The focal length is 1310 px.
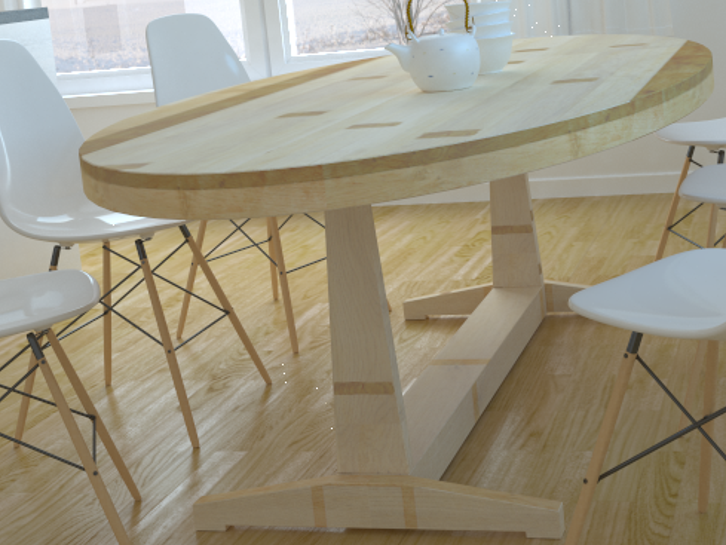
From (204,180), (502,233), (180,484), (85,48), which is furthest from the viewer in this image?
(85,48)

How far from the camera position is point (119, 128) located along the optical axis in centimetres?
254

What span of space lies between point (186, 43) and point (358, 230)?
5.57ft

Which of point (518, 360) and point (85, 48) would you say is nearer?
point (518, 360)

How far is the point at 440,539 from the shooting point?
234cm

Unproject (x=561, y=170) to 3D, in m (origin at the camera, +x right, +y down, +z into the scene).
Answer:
(0.79, -0.40, 5.15)

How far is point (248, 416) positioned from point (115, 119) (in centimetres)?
293

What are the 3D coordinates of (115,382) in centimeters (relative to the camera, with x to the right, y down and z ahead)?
(-63, 27, 346)

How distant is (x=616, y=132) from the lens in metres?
2.11

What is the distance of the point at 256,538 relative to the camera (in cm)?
244

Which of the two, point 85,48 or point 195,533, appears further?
point 85,48

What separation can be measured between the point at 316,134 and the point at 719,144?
4.61ft

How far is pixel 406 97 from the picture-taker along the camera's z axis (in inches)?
101

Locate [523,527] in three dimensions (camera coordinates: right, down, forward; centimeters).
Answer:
(27, 43, 230)

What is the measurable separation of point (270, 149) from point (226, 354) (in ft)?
5.36

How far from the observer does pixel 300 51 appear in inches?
216

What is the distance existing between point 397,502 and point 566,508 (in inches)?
12.0

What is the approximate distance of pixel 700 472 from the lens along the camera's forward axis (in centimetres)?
226

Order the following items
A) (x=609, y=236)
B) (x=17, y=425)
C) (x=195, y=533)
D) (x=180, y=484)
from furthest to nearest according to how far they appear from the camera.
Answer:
(x=609, y=236)
(x=17, y=425)
(x=180, y=484)
(x=195, y=533)

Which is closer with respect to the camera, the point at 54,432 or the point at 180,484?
the point at 180,484

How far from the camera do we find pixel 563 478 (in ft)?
8.27

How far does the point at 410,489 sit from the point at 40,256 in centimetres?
249

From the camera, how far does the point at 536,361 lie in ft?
10.6
